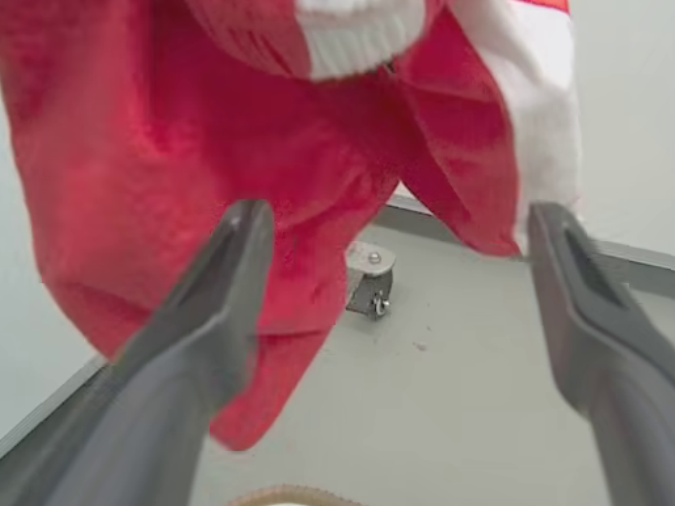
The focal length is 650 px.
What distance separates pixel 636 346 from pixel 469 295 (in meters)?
0.763

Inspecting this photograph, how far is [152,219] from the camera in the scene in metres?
0.154

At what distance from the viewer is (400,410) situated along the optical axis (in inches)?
27.91

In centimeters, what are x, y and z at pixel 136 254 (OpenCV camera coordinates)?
(-4.7, 0.0, 15.7)

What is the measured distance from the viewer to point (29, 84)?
5.96 inches

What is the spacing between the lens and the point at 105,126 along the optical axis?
14.6 cm

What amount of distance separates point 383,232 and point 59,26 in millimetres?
807

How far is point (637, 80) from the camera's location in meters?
0.591

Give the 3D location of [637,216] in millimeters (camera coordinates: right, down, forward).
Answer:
(325, -38, 680)

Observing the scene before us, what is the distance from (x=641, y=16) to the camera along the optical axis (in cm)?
55.4

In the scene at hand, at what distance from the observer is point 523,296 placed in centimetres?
81.2

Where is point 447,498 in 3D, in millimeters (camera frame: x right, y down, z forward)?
(104, 226, 626)

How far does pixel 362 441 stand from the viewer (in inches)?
27.10

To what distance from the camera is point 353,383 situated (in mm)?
747
